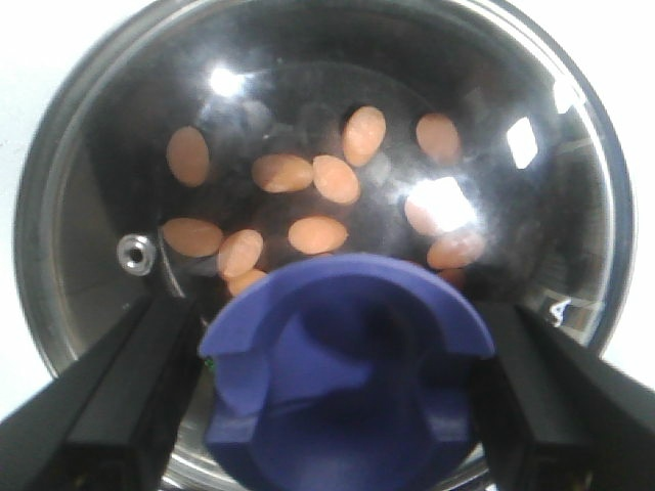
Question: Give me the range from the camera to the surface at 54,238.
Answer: 14.1 centimeters

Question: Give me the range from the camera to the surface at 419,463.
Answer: 9.3 centimeters

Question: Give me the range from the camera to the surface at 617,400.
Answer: 7.5 centimeters

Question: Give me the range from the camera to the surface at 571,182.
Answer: 20.1 centimeters

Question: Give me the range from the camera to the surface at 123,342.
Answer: 9.1 centimeters

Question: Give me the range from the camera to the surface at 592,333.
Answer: 18.9 centimeters

